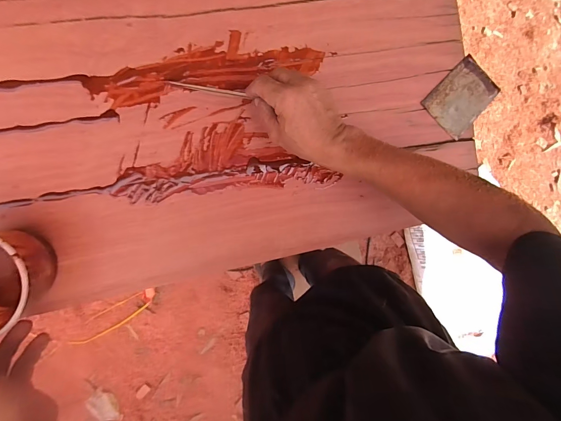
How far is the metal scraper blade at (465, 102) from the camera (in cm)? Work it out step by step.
Edge pixels: (486, 73), (437, 123)
Real size ≈ 10.5 cm
Size in pixels = √((486 - 437)² + (123 - 73)²) = 70 px
Focal length ≈ 310 px
Depth = focal length × real size / size in pixels = 310 × 10.5 / 70 = 46.5 cm
